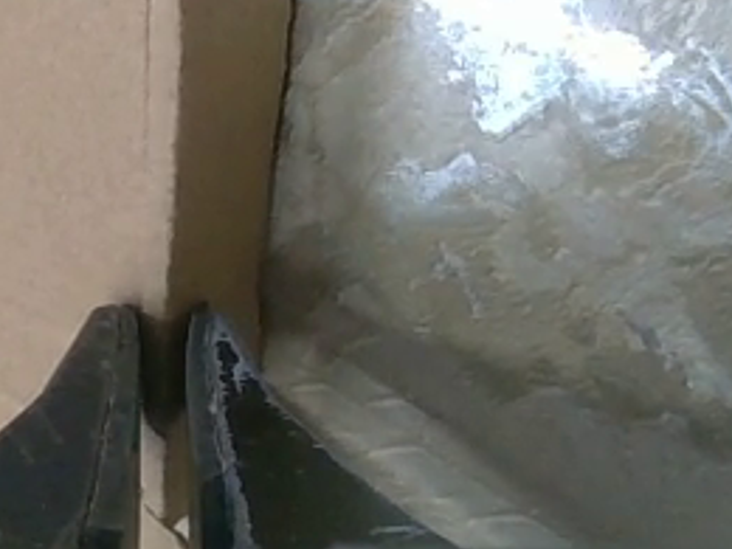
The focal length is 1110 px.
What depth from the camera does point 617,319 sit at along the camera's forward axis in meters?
0.135

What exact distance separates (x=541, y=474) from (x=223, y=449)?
6.5 cm

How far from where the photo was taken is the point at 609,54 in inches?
4.93

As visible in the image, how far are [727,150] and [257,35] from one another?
0.056 metres

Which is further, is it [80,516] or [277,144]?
[277,144]

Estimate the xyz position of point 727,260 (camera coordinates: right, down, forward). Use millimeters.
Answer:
(38, -2, 126)

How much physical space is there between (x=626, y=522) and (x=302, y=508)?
0.072 meters

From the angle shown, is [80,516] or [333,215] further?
[333,215]

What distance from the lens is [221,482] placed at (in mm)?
87

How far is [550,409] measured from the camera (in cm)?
14.4

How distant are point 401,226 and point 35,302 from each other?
5.5 cm

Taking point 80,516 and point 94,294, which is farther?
point 94,294

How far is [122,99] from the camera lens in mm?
134

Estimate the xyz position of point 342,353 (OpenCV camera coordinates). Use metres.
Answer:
(-0.004, 0.011, 0.159)

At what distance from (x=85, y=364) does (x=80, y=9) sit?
0.046m

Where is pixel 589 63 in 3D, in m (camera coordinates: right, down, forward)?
(0.024, -0.023, 0.127)

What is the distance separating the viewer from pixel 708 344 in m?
0.130

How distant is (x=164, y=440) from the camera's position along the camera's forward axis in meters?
0.155

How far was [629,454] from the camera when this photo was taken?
0.460 feet

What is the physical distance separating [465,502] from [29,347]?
67mm

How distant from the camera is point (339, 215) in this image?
0.498ft
